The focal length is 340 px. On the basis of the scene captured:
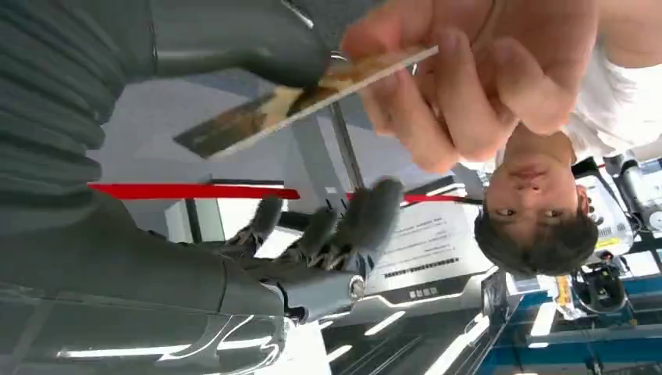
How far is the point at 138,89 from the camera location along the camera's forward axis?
175.3cm

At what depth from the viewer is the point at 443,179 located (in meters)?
7.71

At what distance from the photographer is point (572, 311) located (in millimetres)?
1611

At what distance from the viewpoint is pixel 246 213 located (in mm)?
3550

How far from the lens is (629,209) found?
1.65 meters

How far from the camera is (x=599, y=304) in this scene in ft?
5.29
